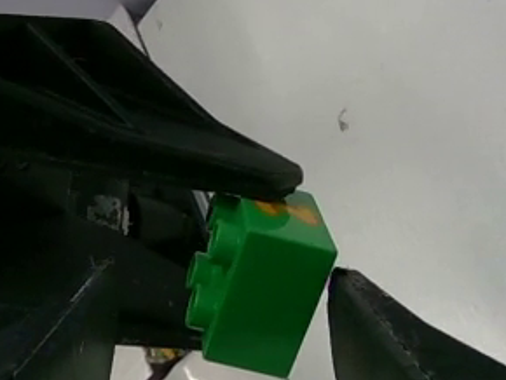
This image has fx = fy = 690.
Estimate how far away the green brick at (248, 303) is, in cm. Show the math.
True size ≈ 3.8 cm
Edges: (226, 363), (287, 198)
Size in pixels = √((287 − 226)² + (363 − 198)²) = 176 px
Distance from the camera = focal length × true size ÷ size in pixels = 690 × 3.8 ÷ 176 = 14.9 cm
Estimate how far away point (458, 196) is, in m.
0.432
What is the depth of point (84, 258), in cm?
17.7
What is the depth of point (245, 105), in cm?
59.0
